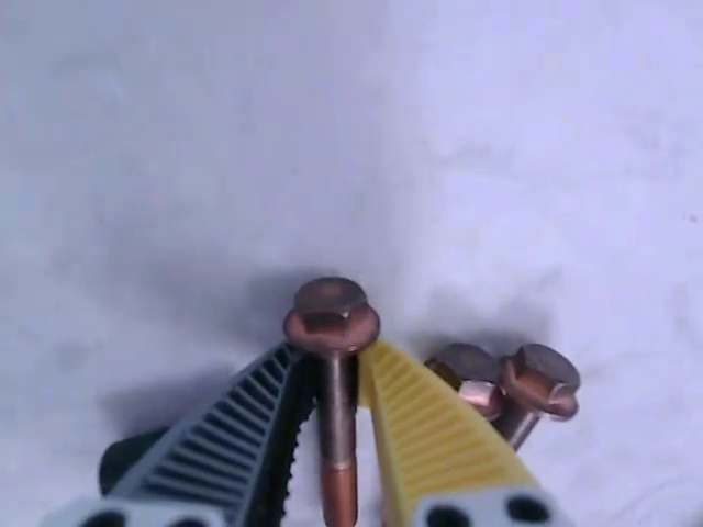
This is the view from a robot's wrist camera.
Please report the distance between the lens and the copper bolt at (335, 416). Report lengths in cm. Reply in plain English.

It's 11.7 centimeters away.

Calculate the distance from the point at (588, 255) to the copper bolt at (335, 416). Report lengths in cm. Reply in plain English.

Roughly 7.1 centimeters in a straight line.

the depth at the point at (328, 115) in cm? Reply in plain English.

The camera is 10.1 centimeters from the point at (328, 115).

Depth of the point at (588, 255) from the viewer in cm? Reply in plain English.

Depth: 11.7 centimeters.

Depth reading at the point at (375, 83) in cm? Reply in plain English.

Approximately 9.9 centimeters.

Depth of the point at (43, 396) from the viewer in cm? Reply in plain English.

I'd say 12.1 centimeters.

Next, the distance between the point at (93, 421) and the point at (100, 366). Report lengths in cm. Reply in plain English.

Around 1.7 centimeters.

